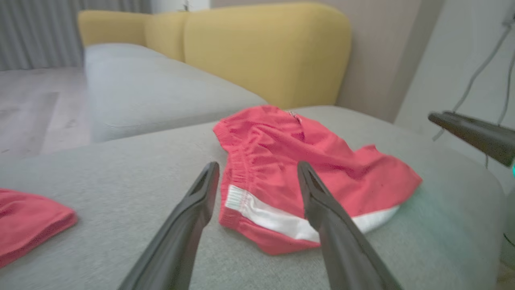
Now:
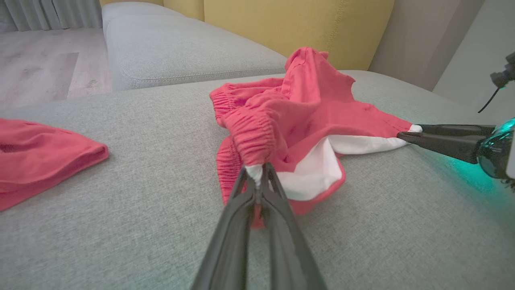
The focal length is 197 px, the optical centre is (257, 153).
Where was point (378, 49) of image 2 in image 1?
[342, 85]
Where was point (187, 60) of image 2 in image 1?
[163, 106]
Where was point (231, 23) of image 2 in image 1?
[210, 64]
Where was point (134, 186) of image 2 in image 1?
[98, 251]
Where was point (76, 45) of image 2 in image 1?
[58, 84]
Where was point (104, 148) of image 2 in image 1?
[72, 214]
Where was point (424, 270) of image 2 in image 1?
out of view
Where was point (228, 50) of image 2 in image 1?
[203, 93]
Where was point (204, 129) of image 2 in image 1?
[169, 185]
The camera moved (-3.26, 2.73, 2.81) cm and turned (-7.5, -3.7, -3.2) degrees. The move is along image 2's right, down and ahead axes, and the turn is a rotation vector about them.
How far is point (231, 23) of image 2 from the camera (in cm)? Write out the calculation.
Same point in image 1: (210, 64)
Lens distortion: small
Without the rotation = (210, 64) rotated by (7.5, 3.7, 3.2) degrees = (226, 30)
Shift in y = 30 − 23 = 7 px, too small to triangulate
Depth by eye ≈ 105.1 cm
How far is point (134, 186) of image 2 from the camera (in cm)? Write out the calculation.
Same point in image 1: (98, 251)
Lens distortion: too large to triangulate
Depth by eye ≈ 14.8 cm
